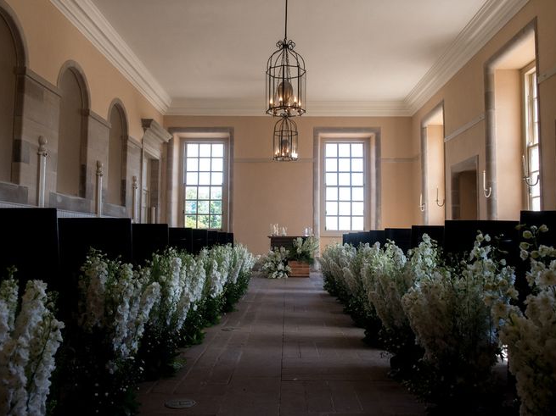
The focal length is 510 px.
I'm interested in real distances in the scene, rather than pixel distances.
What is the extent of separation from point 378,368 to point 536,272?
201 centimetres

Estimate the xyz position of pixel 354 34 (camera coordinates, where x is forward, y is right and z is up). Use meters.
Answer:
(10.15, 1.51, 3.44)

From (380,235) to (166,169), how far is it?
954 centimetres

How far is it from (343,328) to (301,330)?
43 cm

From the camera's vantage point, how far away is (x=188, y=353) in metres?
3.99

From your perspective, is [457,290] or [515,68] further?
[515,68]

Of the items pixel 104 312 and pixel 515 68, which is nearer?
pixel 104 312

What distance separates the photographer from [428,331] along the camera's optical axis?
247 cm

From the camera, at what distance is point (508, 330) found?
1.72 m

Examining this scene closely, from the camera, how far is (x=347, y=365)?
3.66 metres

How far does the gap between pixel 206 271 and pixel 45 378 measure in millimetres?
3264

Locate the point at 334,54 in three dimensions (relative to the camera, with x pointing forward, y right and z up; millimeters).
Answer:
(11242, 1244, 3361)

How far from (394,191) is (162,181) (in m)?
6.81

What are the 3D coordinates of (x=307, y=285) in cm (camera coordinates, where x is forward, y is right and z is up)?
(994, 57, -151)

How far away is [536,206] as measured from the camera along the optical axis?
8784 millimetres

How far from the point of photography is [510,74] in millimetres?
9386

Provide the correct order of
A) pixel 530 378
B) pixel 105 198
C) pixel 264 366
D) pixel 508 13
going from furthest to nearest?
pixel 105 198 → pixel 508 13 → pixel 264 366 → pixel 530 378

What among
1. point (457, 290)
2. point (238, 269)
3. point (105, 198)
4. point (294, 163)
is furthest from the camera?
point (294, 163)

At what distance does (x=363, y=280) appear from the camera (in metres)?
4.36

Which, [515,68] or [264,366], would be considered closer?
[264,366]

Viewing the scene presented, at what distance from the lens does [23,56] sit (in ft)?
23.8

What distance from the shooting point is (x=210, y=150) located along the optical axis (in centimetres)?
1590

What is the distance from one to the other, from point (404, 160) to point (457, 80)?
13.7 ft
